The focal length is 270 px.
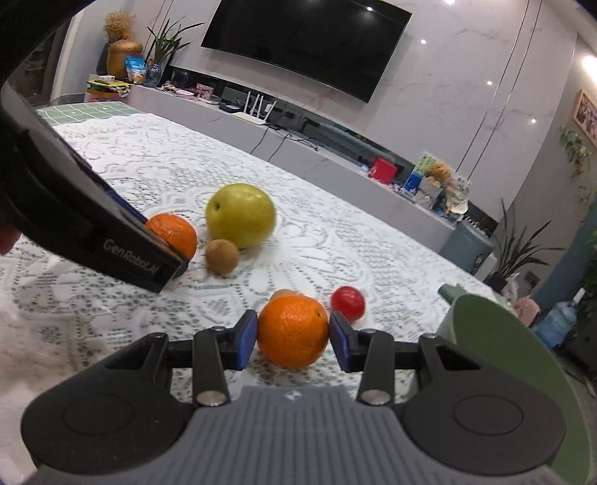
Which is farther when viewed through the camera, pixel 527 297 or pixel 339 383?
pixel 527 297

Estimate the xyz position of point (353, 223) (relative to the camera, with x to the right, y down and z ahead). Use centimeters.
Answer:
(9.7, -4.6, 45.0)

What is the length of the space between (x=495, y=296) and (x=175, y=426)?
2.056 ft

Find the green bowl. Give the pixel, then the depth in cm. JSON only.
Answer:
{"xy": [496, 336], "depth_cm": 20.2}

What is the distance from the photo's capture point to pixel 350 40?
1270 mm

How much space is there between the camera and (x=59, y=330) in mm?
115

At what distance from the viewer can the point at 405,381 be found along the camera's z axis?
199mm

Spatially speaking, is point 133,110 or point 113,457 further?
point 133,110

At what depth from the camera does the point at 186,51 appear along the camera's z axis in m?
1.579

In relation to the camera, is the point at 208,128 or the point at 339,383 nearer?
the point at 339,383

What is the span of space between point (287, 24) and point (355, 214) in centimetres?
156.1

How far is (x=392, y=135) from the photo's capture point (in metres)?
1.542

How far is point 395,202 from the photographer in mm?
1461

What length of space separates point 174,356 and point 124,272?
0.108 ft

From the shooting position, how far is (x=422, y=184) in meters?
1.534

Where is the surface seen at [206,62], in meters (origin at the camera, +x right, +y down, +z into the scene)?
(-0.621, -1.346, 1.594)

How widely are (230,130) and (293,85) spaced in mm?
498

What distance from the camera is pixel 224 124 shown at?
1509 millimetres
